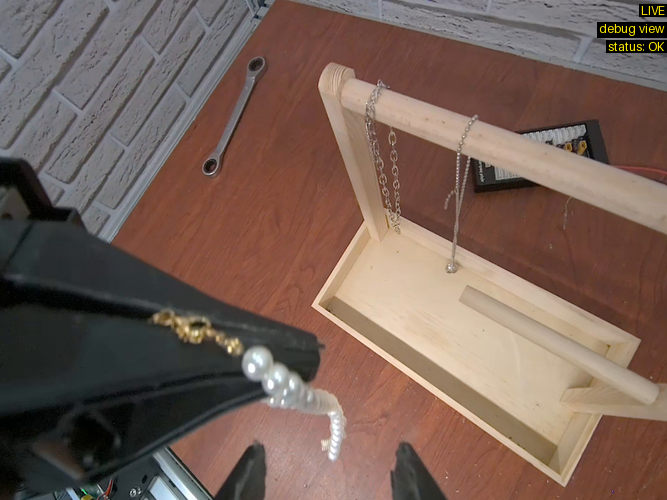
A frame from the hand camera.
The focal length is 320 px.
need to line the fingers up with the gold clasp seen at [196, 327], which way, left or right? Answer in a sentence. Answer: The side of the gripper that the gold clasp seen at [196, 327] is on is the left.
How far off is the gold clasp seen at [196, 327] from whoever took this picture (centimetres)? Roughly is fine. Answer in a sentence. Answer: By my estimate, the gold clasp seen at [196, 327] is 8 centimeters from the camera.
